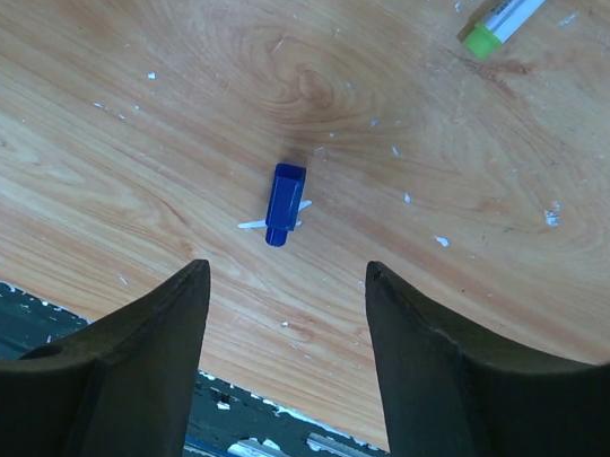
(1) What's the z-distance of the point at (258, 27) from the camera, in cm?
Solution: 14.7 cm
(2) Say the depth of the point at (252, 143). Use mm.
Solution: 170 mm
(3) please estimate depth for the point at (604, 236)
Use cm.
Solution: 18.1 cm
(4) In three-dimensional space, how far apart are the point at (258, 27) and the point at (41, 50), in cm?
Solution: 8.2 cm
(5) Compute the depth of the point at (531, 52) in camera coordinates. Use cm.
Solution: 14.6 cm
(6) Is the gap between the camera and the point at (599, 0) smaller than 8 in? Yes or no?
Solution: yes
